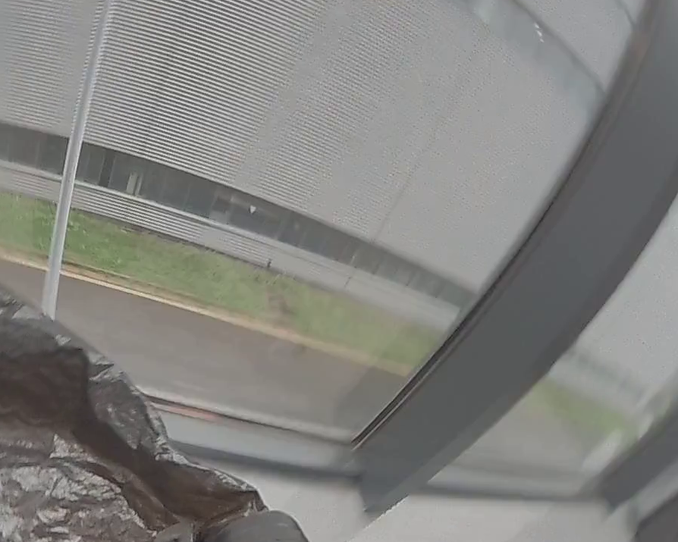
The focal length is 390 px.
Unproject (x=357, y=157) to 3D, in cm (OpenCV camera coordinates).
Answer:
(3.0, -15.8, 56.9)

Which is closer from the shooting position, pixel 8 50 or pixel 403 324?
pixel 8 50

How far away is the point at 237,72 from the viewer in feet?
1.508

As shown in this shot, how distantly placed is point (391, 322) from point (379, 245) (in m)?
0.167

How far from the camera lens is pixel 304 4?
447mm

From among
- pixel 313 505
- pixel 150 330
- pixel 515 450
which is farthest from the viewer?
pixel 515 450

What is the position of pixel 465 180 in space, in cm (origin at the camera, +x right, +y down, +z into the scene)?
(20.1, -14.1, 64.2)

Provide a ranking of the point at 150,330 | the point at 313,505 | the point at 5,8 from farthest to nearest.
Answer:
the point at 313,505 > the point at 150,330 > the point at 5,8

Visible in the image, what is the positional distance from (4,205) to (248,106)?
371 millimetres

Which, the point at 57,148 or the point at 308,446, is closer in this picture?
the point at 57,148

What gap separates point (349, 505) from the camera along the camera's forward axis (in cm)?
81.4

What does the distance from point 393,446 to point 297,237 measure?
1.678 feet

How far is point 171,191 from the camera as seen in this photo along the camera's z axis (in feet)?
1.654

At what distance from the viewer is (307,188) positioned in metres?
0.568

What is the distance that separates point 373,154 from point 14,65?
0.490m

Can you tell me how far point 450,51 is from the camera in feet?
1.760

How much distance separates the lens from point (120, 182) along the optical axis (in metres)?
0.472

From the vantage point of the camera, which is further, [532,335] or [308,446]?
[308,446]

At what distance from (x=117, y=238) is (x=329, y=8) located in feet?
1.380

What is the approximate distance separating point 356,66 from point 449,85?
0.141 meters

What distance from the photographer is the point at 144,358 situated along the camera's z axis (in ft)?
2.068

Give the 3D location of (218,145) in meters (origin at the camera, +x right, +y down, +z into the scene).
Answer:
(-0.149, -0.169, 0.496)

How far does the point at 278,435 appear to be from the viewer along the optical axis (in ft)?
2.641
